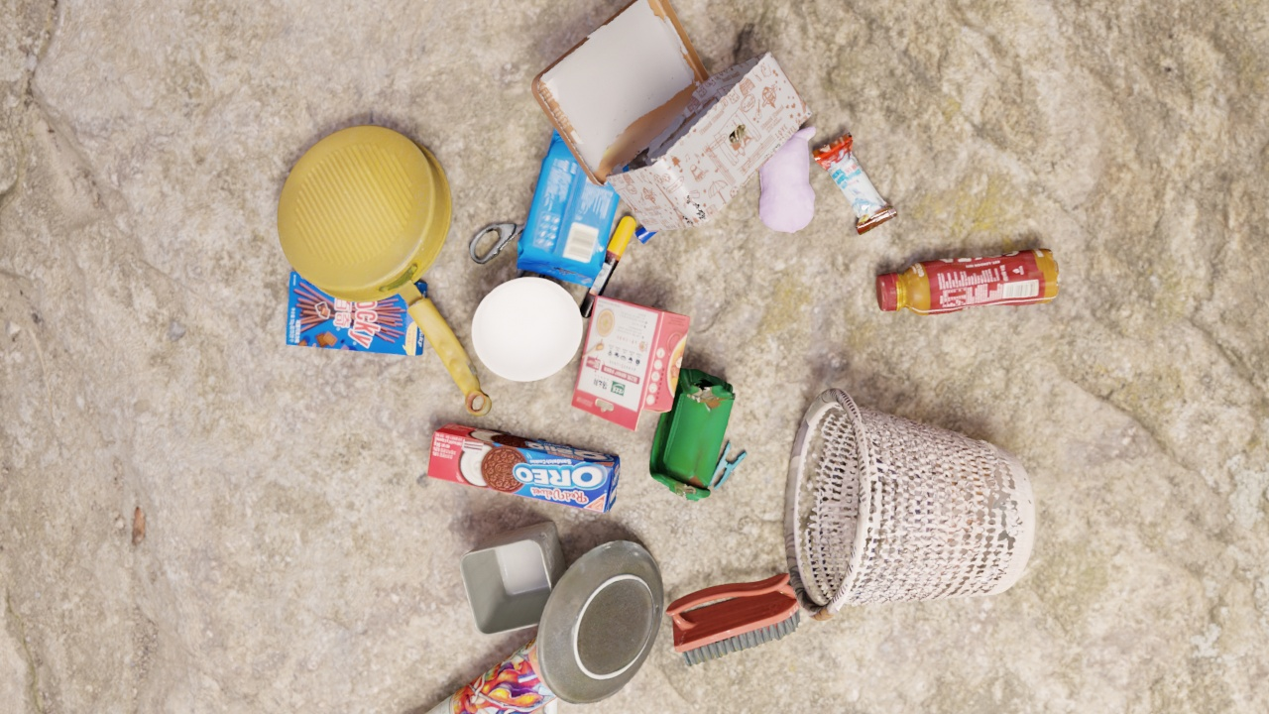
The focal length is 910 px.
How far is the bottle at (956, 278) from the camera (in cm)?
94.9
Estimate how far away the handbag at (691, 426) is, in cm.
96.0
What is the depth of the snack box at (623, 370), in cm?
97.0
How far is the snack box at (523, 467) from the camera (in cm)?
101.4
